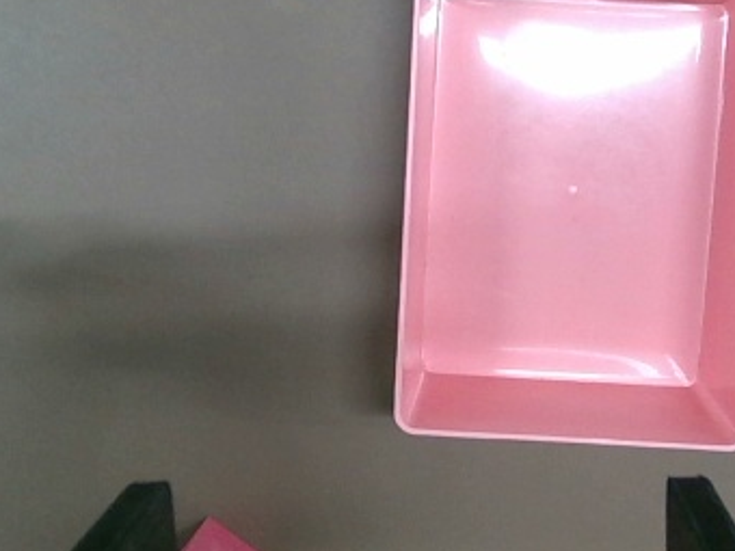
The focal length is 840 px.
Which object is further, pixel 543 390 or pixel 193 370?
pixel 193 370

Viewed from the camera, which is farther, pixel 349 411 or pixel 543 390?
pixel 349 411

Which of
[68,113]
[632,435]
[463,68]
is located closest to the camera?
[632,435]

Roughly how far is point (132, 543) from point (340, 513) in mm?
590

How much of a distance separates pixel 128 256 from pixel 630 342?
0.403m

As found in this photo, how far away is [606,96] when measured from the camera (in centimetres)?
61.1

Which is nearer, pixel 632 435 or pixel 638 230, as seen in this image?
pixel 632 435

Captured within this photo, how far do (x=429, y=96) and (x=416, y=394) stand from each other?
22.3 cm

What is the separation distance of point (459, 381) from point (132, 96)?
33.7 cm

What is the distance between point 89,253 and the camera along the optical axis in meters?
0.697

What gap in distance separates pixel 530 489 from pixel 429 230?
227mm

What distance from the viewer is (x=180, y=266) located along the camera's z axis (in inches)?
27.12

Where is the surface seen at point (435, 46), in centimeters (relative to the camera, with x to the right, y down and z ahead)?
(5.1, -17.4, 62.0)

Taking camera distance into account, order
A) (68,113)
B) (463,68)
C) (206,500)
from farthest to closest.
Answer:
(206,500) > (68,113) > (463,68)

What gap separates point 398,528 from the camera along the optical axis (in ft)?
2.327

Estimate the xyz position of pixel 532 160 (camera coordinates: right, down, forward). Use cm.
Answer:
(12.7, -8.8, 63.0)

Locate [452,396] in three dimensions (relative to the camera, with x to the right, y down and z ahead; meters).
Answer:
(0.065, 0.090, 0.637)

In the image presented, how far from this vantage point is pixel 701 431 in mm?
589

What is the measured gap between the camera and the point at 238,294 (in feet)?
2.253

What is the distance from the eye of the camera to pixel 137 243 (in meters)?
0.690

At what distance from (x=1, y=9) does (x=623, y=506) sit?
2.063ft

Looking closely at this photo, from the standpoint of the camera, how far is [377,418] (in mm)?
692

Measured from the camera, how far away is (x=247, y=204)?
2.200 feet
